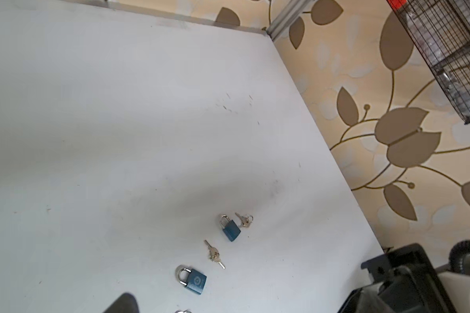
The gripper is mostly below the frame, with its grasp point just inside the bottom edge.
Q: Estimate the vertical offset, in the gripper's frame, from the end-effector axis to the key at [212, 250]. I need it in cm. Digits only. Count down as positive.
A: 21.8
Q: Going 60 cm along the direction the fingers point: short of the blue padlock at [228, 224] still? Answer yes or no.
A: No.
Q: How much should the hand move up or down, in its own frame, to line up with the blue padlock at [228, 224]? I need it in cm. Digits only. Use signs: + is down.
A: 20.4
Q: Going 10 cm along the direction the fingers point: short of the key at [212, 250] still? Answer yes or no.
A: Yes.
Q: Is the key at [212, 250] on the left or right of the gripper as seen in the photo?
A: left
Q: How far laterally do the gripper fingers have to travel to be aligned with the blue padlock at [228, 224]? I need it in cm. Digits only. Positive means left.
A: 3.2
